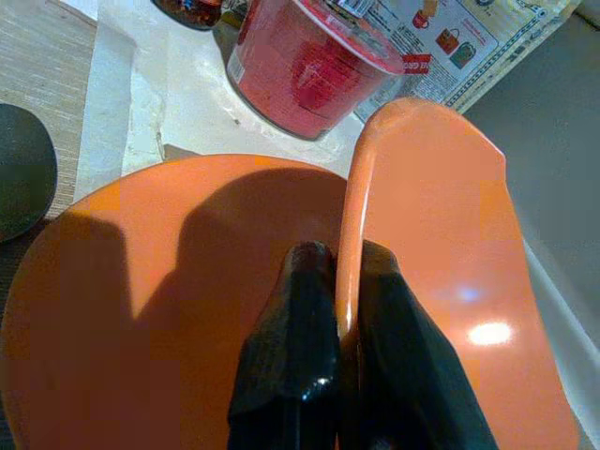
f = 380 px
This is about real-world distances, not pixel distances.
Euclidean distance the point at x=262, y=336 to the point at x=431, y=87 = 13 inches
measured depth of the point at x=262, y=113 = 11 inches
camera-to-point at x=374, y=251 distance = 3 inches
further back: the point at x=295, y=55 or the point at x=441, y=88 = The point at x=441, y=88
the point at x=431, y=87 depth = 14 inches
